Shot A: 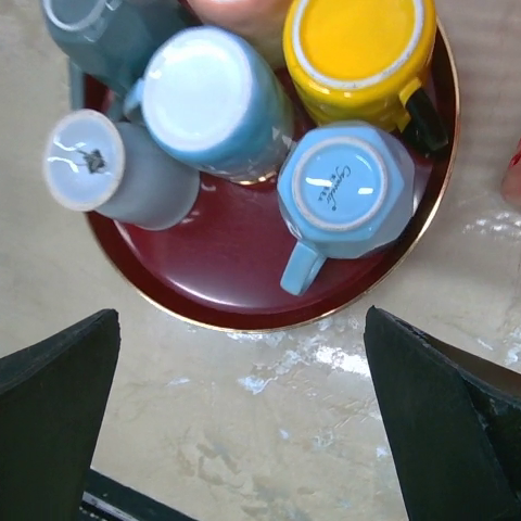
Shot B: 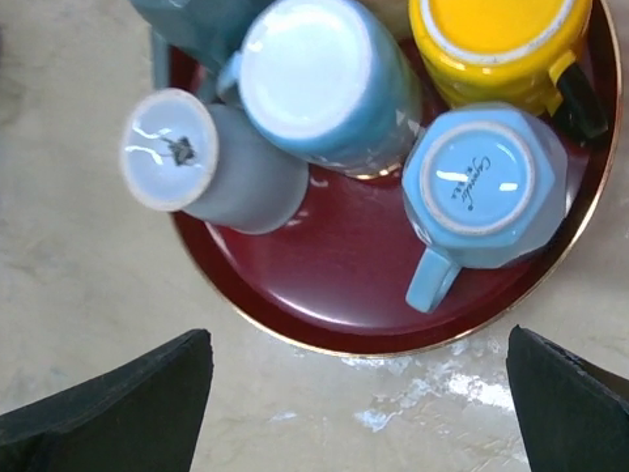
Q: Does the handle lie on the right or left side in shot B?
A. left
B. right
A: B
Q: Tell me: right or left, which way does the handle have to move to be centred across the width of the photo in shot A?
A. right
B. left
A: B
